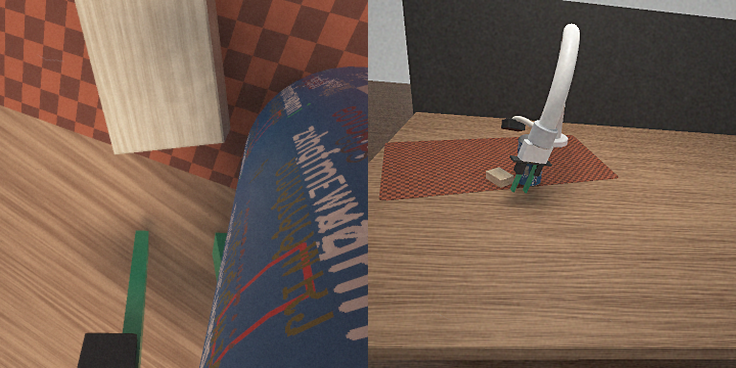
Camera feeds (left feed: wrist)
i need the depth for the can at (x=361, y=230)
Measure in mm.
About 28 mm.
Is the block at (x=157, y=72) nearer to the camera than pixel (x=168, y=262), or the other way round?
The block at (x=157, y=72).
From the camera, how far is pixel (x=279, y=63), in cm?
About 11.8 cm.
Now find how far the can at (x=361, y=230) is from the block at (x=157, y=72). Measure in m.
About 0.093 m.
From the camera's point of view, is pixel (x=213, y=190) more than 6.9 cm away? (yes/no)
Yes.
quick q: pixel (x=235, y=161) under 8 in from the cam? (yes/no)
Yes.
